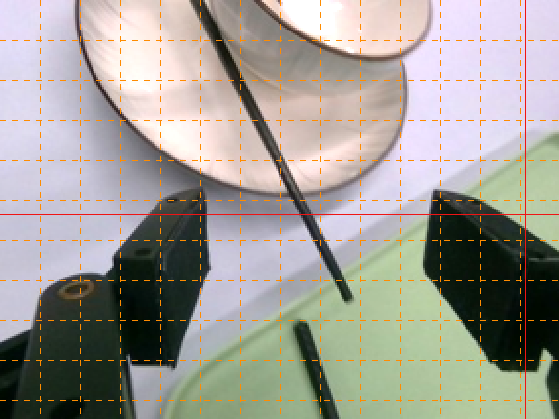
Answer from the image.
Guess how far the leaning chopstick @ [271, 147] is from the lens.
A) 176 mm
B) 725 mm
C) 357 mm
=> A
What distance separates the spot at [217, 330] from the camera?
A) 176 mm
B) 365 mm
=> A
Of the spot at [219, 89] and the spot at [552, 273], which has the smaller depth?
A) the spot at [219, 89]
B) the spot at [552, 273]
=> B
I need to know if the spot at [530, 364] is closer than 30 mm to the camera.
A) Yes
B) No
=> B
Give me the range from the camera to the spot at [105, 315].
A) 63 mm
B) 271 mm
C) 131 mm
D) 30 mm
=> A
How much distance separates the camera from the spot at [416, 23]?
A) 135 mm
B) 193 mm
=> B
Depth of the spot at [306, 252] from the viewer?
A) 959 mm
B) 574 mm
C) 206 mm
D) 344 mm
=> C
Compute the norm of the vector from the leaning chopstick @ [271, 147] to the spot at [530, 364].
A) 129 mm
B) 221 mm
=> A
